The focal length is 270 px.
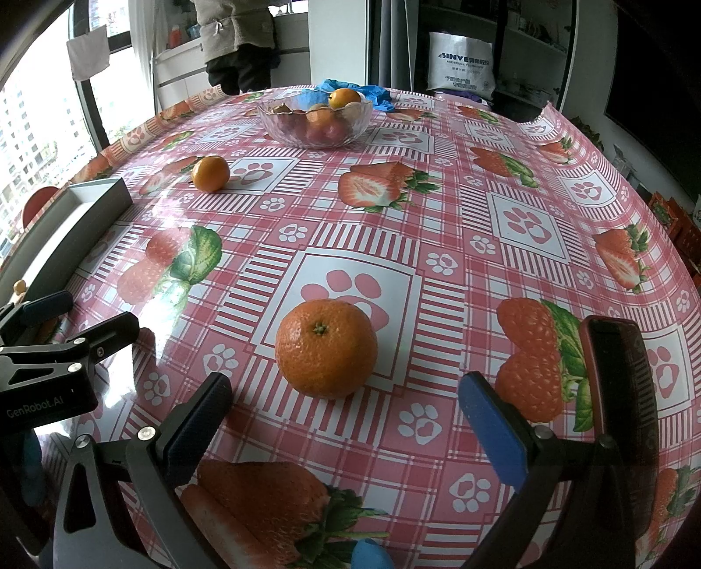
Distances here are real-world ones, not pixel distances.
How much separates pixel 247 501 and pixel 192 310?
0.104m

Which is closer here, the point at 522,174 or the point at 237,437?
the point at 237,437

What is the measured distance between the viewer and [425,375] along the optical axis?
11.4cm

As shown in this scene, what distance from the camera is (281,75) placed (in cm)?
96.7

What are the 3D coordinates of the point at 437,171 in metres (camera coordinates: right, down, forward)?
(0.087, -0.119, 0.221)

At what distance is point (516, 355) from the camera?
0.117 meters

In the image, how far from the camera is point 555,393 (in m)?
0.102

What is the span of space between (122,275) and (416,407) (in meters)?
0.215

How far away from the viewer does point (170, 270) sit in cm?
15.4

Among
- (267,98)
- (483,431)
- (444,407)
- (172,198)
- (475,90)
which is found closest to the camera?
(483,431)

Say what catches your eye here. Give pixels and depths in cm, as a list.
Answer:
- red checked tablecloth [517, 184]: 22.0 cm

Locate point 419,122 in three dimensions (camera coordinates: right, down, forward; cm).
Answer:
(10.7, -25.0, 31.0)

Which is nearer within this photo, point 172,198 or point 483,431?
point 483,431

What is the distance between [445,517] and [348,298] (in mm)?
114

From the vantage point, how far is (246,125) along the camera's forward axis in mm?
323

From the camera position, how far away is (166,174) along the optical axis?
0.246 metres

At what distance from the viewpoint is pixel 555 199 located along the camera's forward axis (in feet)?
0.688

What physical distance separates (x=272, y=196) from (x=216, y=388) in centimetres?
15.6
